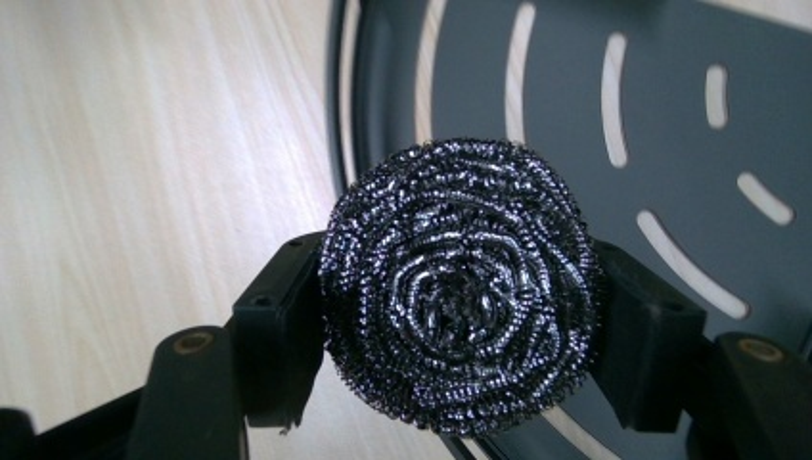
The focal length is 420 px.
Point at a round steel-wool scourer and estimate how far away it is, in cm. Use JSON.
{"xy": [460, 273], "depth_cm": 6.7}
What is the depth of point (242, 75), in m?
0.204
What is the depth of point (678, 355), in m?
0.067
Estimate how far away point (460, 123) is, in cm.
18.5
